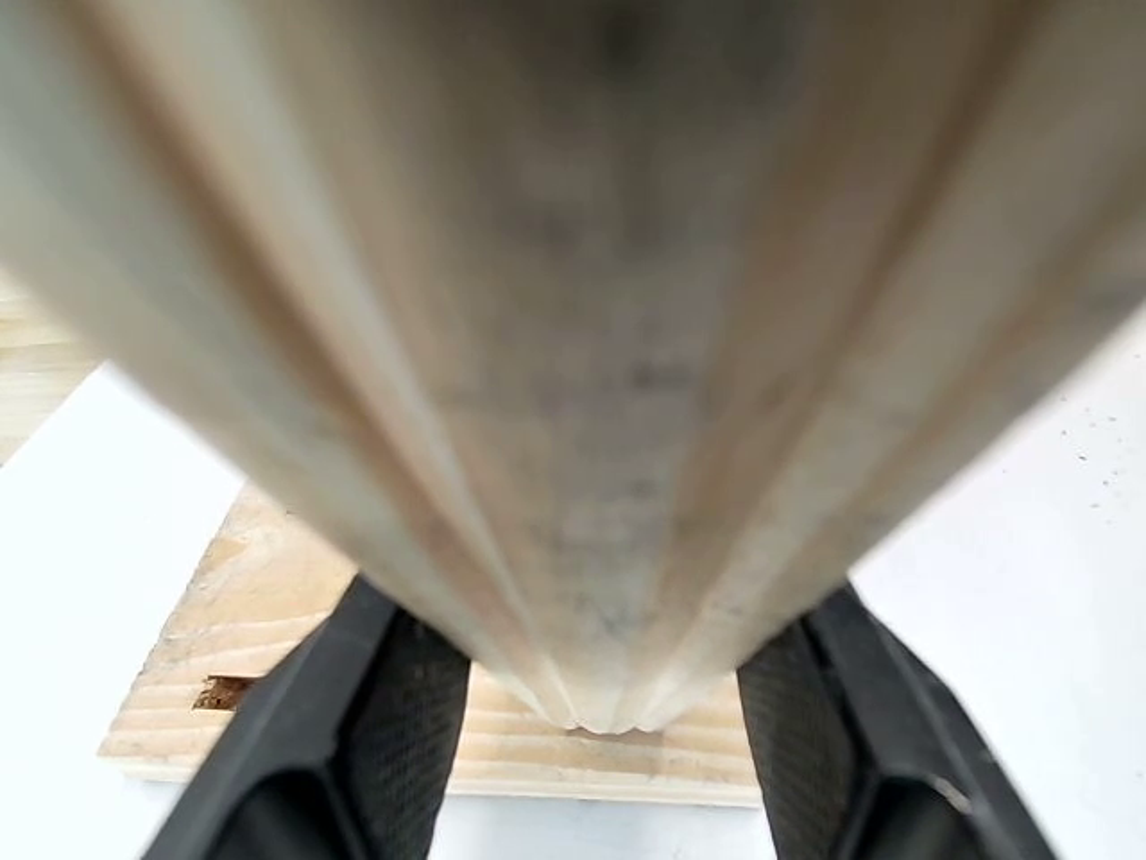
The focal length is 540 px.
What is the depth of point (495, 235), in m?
0.032
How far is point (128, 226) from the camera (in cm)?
3.3
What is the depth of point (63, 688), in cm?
20.1
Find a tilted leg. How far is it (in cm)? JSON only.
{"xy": [591, 323], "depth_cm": 3.6}
